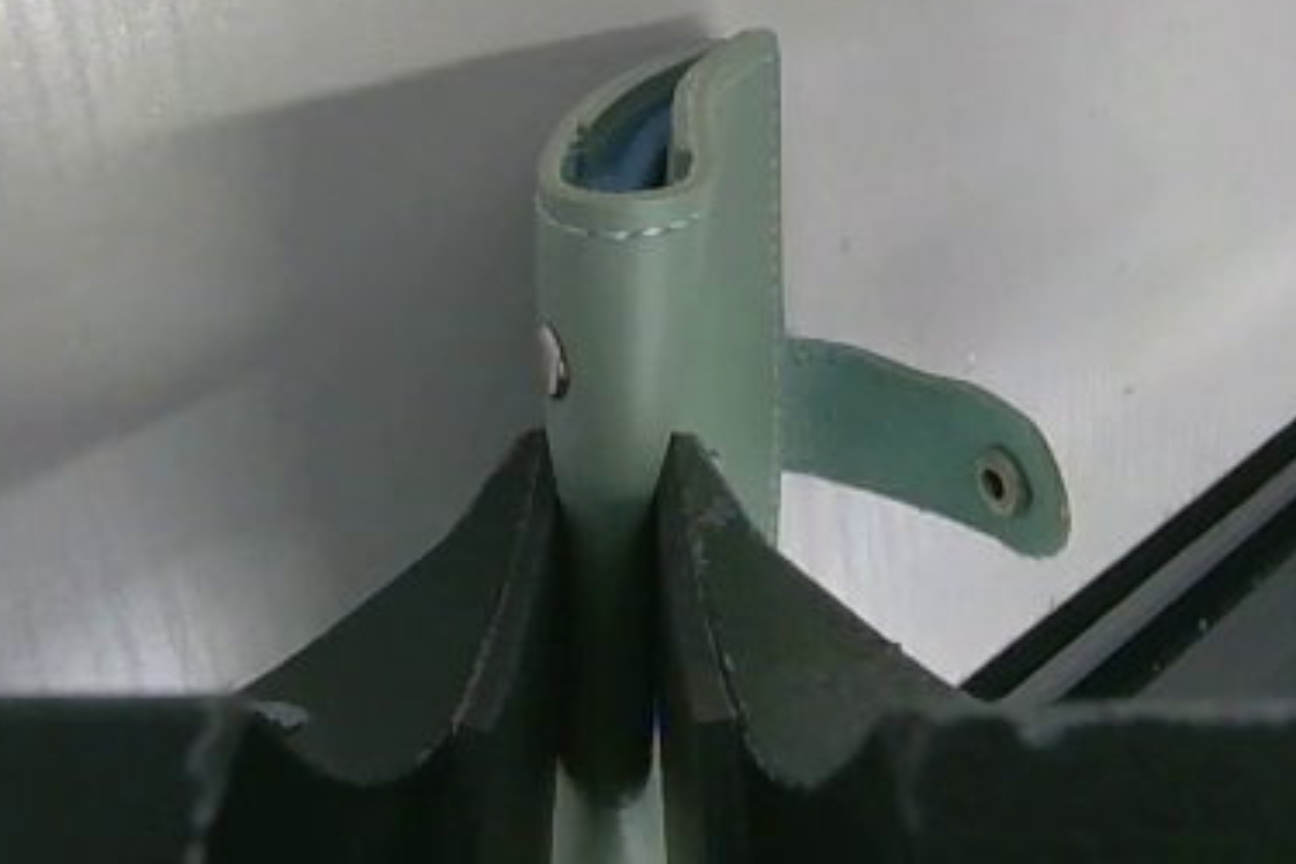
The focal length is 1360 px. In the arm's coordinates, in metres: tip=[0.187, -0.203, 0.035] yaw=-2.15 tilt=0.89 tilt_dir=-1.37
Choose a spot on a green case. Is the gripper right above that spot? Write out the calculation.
Green case: pixel (651, 285)
Where the gripper would land: (459, 411)
Offset right in the image ≈ -0.016 m, after correcting for the viewing angle (in raw pixels, the point is right of the landing spot)
Offset up in the image ≈ 0.029 m
Image right, in the arm's axes = (cos(yaw), sin(yaw)) = (cos(-2.15), sin(-2.15)) = (-0.547, -0.837)
Image up, in the arm's axes = (-sin(yaw), cos(yaw)) = (0.837, -0.547)
Move = offset right · image right + offset up · image up = -0.016 · (-0.547, -0.837) + 0.029 · (0.837, -0.547) = (0.033, -0.002) m
Goal = tip + move = (0.187, -0.203) + (0.033, -0.002) = (0.220, -0.205) m
Distance to move = √(0.033² + (-0.002)²) = 0.033 m
Lined up (within 0.02 m)? 0.033 ≥ 0.02, so no
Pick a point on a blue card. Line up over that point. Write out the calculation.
Blue card: pixel (623, 146)
Where the gripper would land: (459, 411)
Offset right in the image ≈ -0.002 m
Offset up in the image ≈ 0.037 m
Image right, in the arm's axes = (cos(yaw), sin(yaw)) = (cos(-2.15), sin(-2.15)) = (-0.547, -0.837)
Image up, in the arm's axes = (-sin(yaw), cos(yaw)) = (0.837, -0.547)
Move = offset right · image right + offset up · image up = -0.002 · (-0.547, -0.837) + 0.037 · (0.837, -0.547) = (0.032, -0.019) m
Goal = tip + move = (0.187, -0.203) + (0.032, -0.019) = (0.219, -0.222) m
Distance to move = √(0.032² + (-0.019)²) = 0.037 m
Already lined up (within 0.02 m)? 0.037 ≥ 0.02, so no
